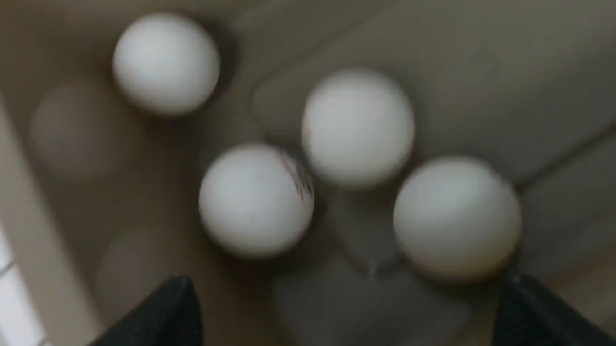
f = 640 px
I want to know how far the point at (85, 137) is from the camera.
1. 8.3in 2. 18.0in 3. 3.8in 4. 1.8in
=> 1
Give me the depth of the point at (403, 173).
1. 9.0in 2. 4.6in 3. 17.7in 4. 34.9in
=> 1
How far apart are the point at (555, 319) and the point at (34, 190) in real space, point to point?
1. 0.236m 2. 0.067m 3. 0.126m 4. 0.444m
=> 3
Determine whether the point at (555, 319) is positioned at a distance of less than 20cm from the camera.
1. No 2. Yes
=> 2
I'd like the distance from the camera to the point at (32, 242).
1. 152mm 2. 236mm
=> 1
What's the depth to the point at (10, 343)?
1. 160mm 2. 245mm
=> 2
